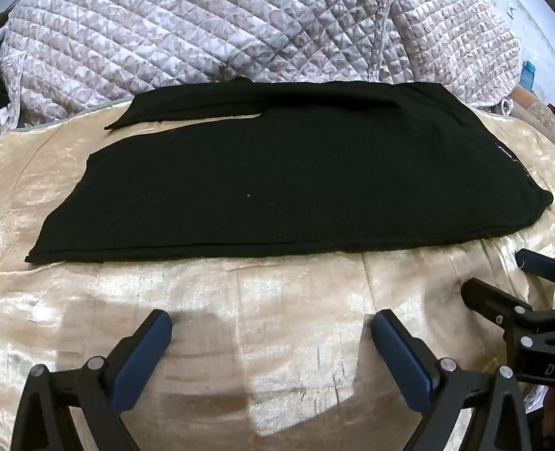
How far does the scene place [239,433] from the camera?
0.223ft

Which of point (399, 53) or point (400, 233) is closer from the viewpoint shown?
point (400, 233)

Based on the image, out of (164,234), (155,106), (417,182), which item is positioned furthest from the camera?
(155,106)

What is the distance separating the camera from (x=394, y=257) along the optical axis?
0.128 m

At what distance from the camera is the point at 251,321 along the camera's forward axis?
0.102m

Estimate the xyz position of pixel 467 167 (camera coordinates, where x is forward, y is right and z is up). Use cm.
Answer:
(19.6, 20.4, 6.6)

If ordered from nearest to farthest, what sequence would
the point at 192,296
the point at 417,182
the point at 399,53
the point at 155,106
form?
the point at 192,296
the point at 417,182
the point at 155,106
the point at 399,53

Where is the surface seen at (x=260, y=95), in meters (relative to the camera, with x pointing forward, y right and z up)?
(0.253, -0.019, 0.151)

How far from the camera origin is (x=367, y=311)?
10.6 cm

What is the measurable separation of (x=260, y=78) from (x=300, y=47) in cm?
9.7

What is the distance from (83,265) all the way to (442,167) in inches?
11.87

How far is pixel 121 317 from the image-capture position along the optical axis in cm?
9.8

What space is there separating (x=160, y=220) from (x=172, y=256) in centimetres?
2.9

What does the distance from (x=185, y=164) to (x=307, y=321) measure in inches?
5.81

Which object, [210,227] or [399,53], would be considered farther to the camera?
[399,53]

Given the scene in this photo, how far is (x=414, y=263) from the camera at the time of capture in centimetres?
12.5

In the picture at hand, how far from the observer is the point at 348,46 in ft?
1.208

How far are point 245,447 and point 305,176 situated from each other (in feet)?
0.533

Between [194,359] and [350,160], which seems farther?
[350,160]

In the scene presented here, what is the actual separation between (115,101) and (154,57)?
104 mm

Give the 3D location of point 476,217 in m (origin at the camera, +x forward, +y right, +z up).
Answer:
(0.148, 0.161, 0.010)

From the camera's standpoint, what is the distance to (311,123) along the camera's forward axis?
226 mm

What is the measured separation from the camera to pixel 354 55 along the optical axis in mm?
383
